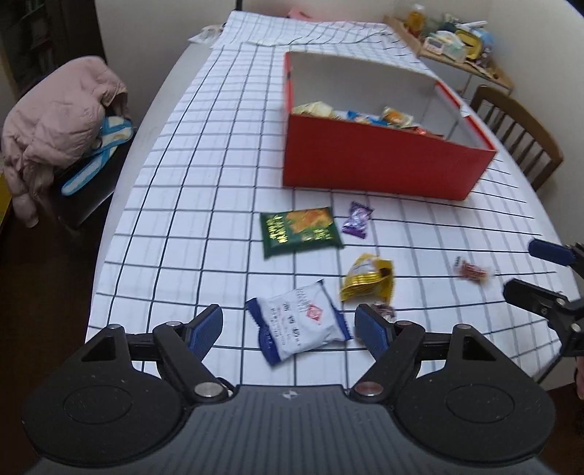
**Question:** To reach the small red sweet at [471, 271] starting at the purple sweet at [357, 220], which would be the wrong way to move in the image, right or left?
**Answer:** left

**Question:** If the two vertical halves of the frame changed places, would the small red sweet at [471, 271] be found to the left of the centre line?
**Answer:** yes

